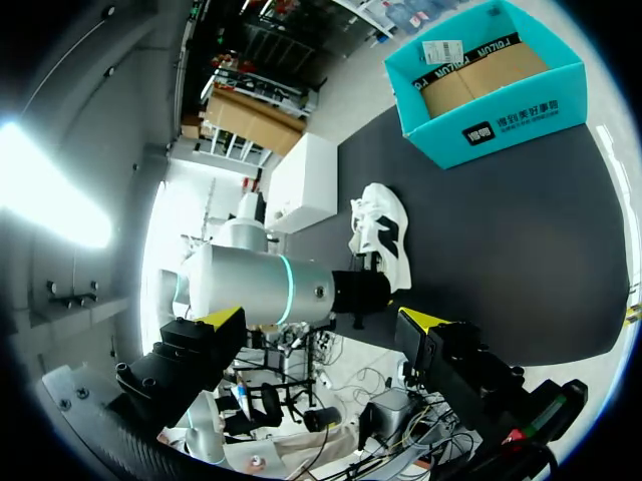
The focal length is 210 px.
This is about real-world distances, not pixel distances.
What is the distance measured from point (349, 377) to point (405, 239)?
1.57 metres

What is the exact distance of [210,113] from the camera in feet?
9.44

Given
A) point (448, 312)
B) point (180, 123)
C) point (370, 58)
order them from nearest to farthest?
point (448, 312) < point (370, 58) < point (180, 123)

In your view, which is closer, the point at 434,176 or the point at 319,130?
the point at 434,176

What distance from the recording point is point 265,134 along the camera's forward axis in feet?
11.15

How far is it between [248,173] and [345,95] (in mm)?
3427

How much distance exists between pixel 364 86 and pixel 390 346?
265.4 centimetres

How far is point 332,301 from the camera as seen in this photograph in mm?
289

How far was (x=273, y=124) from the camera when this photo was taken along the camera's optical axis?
3.16 metres

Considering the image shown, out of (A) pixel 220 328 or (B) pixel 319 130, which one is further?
(B) pixel 319 130

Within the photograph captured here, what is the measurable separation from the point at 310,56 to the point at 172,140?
12.789ft

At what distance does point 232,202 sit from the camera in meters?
4.71

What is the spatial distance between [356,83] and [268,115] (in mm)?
1615

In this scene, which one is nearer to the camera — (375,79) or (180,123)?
(375,79)

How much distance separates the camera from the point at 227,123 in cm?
314.3

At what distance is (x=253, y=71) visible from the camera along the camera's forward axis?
2.58m

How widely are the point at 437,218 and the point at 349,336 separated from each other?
1.353ft

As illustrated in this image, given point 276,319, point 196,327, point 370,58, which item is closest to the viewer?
point 196,327

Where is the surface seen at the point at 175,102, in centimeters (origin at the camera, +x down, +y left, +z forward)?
(-283.7, 312.8, 300.9)

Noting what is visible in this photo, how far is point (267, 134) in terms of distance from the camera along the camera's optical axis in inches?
133.52

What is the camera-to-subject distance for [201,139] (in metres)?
4.42

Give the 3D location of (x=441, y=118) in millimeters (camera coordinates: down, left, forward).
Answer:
(-187, -189, 261)

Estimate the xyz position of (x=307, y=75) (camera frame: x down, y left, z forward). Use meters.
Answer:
(-3.572, 0.337, 3.728)
